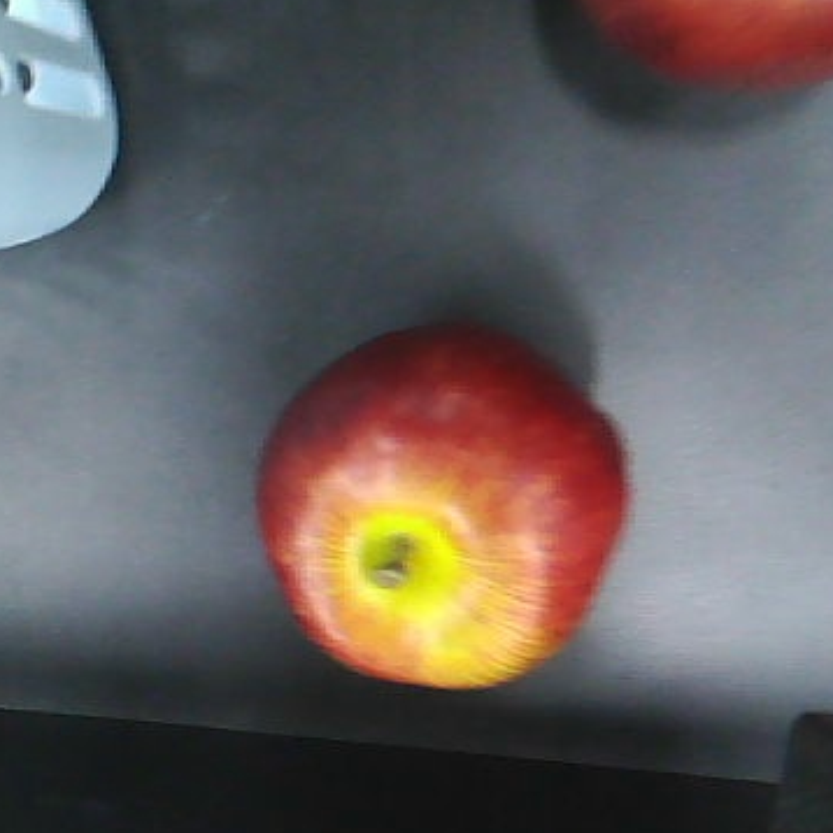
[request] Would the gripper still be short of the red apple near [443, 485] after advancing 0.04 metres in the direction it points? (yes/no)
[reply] yes
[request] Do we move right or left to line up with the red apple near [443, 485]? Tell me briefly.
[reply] My answer: right.
